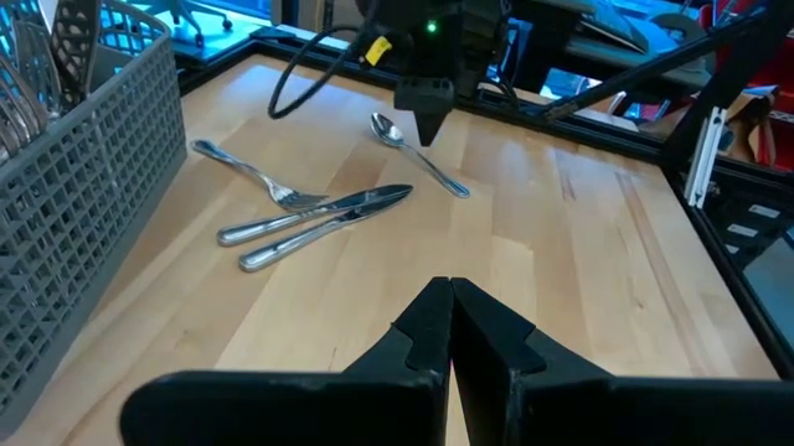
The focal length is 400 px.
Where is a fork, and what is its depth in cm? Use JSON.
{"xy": [293, 200], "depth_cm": 41.5}
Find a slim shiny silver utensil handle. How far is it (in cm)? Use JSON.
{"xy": [271, 253], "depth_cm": 35.3}
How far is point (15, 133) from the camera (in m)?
0.205
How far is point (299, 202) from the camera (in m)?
0.414
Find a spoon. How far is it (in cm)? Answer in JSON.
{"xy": [387, 131], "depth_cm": 54.8}
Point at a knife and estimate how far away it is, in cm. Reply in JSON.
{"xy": [236, 234], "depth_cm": 36.0}
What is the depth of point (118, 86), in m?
0.285
